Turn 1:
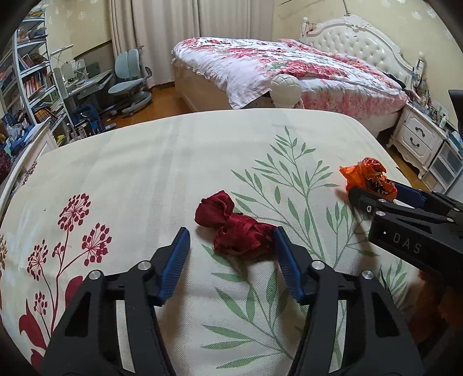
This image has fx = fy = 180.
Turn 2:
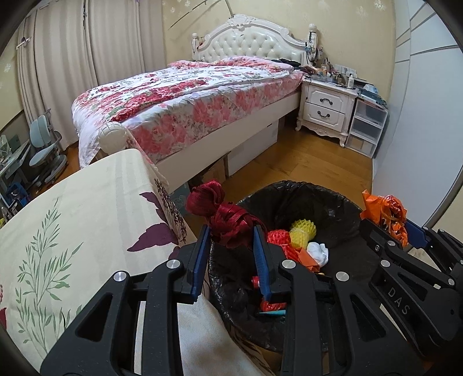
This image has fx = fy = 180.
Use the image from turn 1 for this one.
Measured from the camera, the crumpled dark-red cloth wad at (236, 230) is 4.4 in away.
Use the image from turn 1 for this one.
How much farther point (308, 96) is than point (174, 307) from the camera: 15.7 in.
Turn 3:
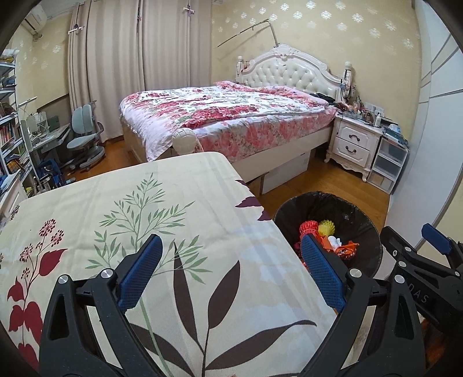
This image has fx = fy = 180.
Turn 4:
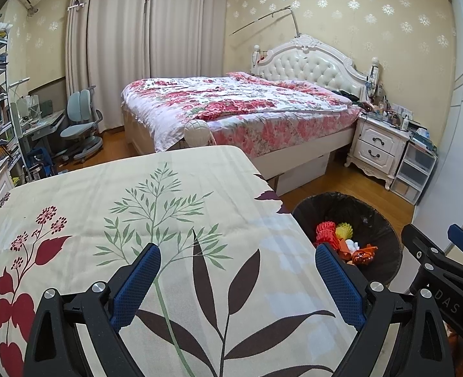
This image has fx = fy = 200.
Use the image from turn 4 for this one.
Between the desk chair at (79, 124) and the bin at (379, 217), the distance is 110.7 in.
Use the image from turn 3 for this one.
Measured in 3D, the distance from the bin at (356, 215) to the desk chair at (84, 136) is 105.5 in.
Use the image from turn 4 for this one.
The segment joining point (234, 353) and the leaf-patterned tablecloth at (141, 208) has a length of 9.5 in.
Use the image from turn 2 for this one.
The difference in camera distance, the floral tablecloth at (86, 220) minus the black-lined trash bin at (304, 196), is -5.3 in.
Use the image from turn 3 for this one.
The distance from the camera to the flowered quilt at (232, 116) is 31.7 in.
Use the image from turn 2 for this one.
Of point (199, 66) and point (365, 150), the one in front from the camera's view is point (365, 150).
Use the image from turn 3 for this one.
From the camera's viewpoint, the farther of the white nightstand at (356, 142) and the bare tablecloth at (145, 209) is the white nightstand.
